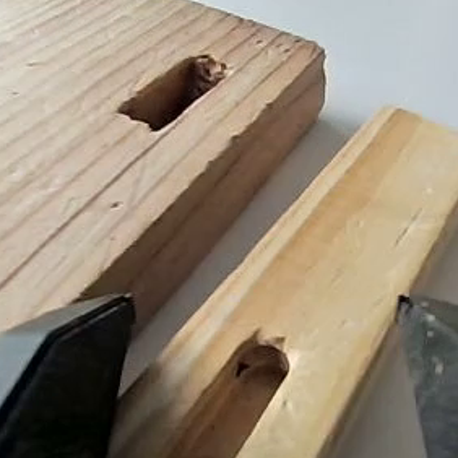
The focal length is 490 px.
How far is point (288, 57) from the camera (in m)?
0.15
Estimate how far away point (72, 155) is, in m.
0.12
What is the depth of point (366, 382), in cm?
9.4
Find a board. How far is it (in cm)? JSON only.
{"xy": [229, 427], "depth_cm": 9.0}
